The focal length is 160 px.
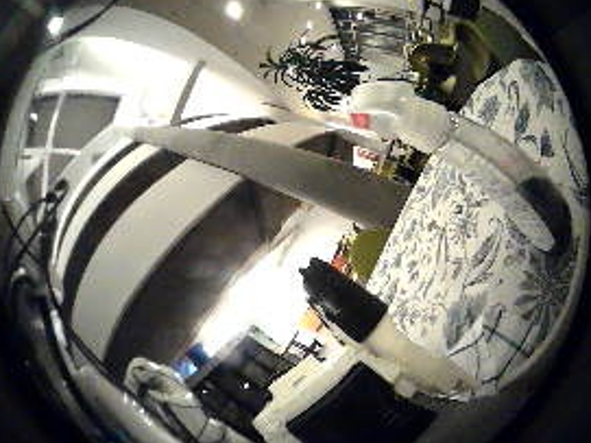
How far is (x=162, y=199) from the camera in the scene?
1.86m

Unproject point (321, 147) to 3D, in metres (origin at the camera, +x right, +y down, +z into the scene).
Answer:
(0.686, -1.903, 4.040)

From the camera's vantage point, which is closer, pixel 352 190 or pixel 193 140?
pixel 352 190

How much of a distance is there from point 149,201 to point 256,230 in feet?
5.85

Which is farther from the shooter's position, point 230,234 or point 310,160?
point 230,234

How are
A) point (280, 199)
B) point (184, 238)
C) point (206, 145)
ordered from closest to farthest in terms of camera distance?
point (184, 238)
point (206, 145)
point (280, 199)

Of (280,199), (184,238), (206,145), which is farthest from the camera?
(280,199)

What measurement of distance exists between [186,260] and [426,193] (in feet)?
7.48

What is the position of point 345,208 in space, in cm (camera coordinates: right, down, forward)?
(54.6, -14.0, 177.6)

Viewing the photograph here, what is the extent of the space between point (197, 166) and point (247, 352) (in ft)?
12.60

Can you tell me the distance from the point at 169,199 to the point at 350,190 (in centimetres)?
228.8

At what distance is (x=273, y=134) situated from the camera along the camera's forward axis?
3219mm

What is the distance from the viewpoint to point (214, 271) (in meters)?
2.38

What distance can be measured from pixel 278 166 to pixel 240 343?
3.72m

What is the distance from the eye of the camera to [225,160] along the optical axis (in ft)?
7.24

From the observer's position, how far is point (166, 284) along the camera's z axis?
1.61 meters

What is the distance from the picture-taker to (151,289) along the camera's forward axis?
1.41 m

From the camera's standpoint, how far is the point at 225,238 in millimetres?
2298

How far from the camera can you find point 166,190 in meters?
1.96

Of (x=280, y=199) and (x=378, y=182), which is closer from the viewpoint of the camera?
(x=378, y=182)

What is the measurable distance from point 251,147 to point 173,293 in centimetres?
221.9

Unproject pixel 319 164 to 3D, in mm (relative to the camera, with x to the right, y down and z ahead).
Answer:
(277, -645, 1834)

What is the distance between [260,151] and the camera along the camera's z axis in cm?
204.7
